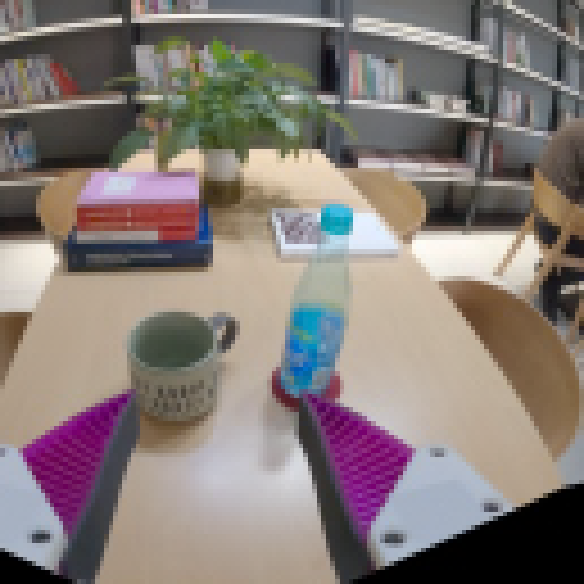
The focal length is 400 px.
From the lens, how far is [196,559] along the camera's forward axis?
0.289m

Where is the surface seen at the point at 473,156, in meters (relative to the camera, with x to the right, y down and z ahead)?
(1.278, -0.861, 2.383)

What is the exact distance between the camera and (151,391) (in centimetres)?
37.0

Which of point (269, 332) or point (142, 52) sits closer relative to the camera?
point (269, 332)

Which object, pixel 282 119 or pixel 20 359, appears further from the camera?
pixel 282 119

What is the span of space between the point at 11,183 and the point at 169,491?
6.964ft

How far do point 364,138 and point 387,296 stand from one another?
1990 millimetres

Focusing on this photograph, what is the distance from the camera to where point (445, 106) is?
208.1 centimetres

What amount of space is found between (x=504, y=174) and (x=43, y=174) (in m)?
3.062

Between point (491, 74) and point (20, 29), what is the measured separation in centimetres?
298.0

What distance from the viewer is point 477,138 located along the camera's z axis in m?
2.301

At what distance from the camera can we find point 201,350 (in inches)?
17.24

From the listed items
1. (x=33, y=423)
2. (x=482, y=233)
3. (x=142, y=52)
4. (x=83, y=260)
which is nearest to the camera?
(x=33, y=423)

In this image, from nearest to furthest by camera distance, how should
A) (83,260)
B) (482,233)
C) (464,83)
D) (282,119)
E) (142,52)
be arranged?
1. (83,260)
2. (282,119)
3. (142,52)
4. (464,83)
5. (482,233)

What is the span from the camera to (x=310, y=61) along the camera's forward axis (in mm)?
1998

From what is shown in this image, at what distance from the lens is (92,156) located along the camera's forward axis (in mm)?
2015

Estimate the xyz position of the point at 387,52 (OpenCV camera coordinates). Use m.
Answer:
(0.644, -1.399, 2.025)

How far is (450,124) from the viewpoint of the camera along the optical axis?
95.28 inches

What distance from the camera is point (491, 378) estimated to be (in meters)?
0.510

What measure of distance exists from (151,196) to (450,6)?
2.471m

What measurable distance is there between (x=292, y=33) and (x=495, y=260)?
1.860 m

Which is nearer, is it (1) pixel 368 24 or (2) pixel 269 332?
(2) pixel 269 332

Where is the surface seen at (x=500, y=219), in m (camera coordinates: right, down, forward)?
(1.717, -0.513, 2.838)
